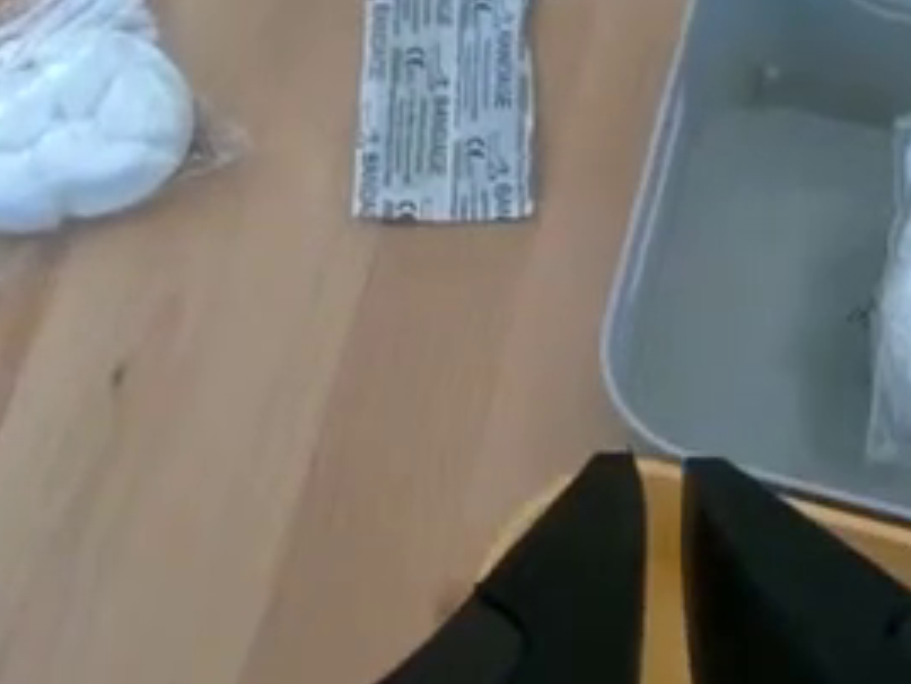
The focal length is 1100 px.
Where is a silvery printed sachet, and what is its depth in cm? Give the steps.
Pixel: (445, 137)
Edges: (361, 93), (534, 96)
Span in the image = √((534 − 361)² + (96 − 93)²) = 173 px
True span ≈ 5.6 cm
Distance from the camera = focal length × true span / span in the image = 1100 × 5.6 / 173 = 35.6 cm
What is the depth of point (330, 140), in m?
0.35
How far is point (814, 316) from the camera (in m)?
0.33
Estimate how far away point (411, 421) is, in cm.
32.4
